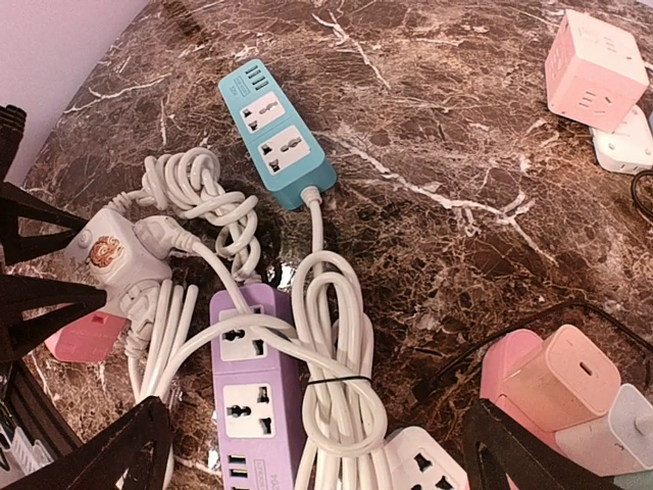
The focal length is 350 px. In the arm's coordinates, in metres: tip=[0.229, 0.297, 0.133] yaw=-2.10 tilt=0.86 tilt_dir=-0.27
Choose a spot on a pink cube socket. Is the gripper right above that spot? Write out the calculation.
Pink cube socket: pixel (597, 79)
Spot straight below the gripper: (362, 403)
Error right in the image ≈ 0.171 m
Error up in the image ≈ 0.171 m
Image right, in the arm's axes = (cos(yaw), sin(yaw)) = (cos(-2.10), sin(-2.10)) = (-0.505, -0.863)
Image up, in the arm's axes = (-sin(yaw), cos(yaw)) = (0.863, -0.505)
Move = error right · image right + error up · image up = 0.171 · (-0.505, -0.863) + 0.171 · (0.863, -0.505) = (0.061, -0.234) m
Target = tip + move = (0.229, 0.297) + (0.061, -0.234) = (0.290, 0.063) m
Length of the move = √(0.061² + (-0.234)²) = 0.242 m
Lined up (within 0.02 m)? 0.242 ≥ 0.02, so no
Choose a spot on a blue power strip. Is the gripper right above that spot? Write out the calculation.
Blue power strip: pixel (291, 162)
Spot straight below the gripper: (362, 403)
Error right in the image ≈ -0.048 m
Error up in the image ≈ 0.159 m
Image right, in the arm's axes = (cos(yaw), sin(yaw)) = (cos(-2.10), sin(-2.10)) = (-0.505, -0.863)
Image up, in the arm's axes = (-sin(yaw), cos(yaw)) = (0.863, -0.505)
Move = error right · image right + error up · image up = -0.048 · (-0.505, -0.863) + 0.159 · (0.863, -0.505) = (0.161, -0.039) m
Target = tip + move = (0.229, 0.297) + (0.161, -0.039) = (0.390, 0.258) m
Length of the move = √(0.161² + (-0.039)²) = 0.166 m
Lined up (within 0.02 m)? 0.166 ≥ 0.02, so no
